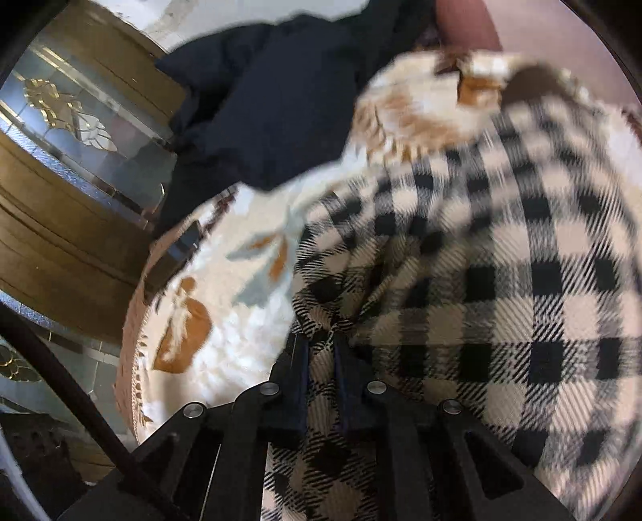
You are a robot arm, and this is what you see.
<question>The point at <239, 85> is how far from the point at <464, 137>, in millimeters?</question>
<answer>264 millimeters or so.</answer>
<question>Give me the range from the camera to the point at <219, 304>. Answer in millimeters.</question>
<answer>Its depth is about 229 millimeters.</answer>
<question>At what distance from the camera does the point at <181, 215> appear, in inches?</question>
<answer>Somewhere near 16.2 inches.</answer>
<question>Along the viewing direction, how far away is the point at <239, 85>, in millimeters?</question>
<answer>Looks like 229 millimeters.</answer>
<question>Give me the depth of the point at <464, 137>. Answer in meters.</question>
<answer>Somewhere near 0.176 meters.</answer>
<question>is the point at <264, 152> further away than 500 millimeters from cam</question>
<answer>no</answer>
